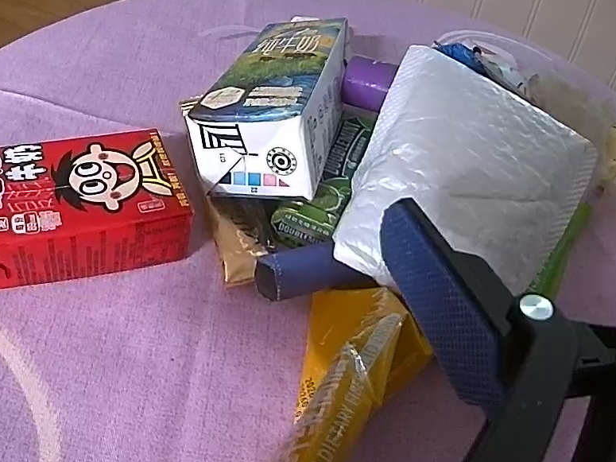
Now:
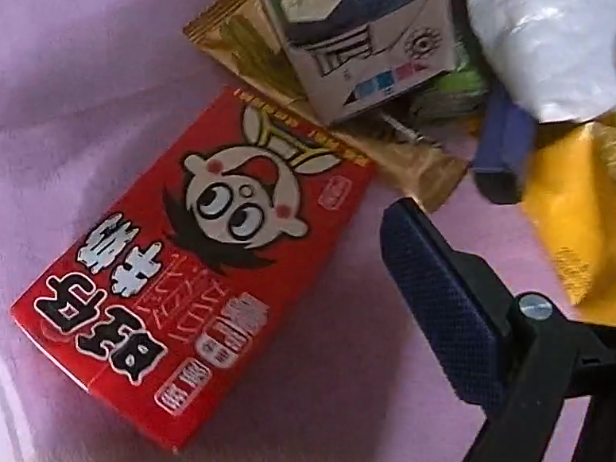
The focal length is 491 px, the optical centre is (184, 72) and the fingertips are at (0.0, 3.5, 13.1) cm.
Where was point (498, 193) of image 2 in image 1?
[264, 285]
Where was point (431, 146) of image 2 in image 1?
[267, 250]
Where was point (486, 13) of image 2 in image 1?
[361, 173]
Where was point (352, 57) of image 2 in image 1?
[228, 146]
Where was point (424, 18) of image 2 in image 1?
[280, 139]
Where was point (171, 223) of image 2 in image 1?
[58, 165]
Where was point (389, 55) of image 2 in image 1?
[258, 160]
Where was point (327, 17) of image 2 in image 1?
[216, 107]
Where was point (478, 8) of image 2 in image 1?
[361, 168]
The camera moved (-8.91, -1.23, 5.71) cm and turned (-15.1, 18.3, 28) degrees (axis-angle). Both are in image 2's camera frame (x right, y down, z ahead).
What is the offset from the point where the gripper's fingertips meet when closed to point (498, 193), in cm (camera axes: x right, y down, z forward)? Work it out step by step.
Match in image 1: (264, 285)
Lens distortion: too large to triangulate
Depth by eye ~ 11.1 cm
Right of the camera ~ 8.6 cm
Down from the camera ~ 3.3 cm
From the fingertips = (right, down, depth) - fingertips = (8.6, 3.3, 11.1) - (0.0, 3.5, 13.1) = (8.6, -0.2, -2.0) cm
Would closing now pinch that exact spot? no
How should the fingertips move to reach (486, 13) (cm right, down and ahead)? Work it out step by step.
Match in image 1: (361, 173)
Lens distortion: too large to triangulate
Depth by eye ~ 12.2 cm
Right of the camera ~ 8.7 cm
Down from the camera ~ -1.7 cm
From the fingertips = (right, down, depth) - fingertips = (8.7, -1.7, 12.2) - (0.0, 3.5, 13.1) = (8.7, -5.2, -0.9) cm
Would closing now pinch that exact spot? no
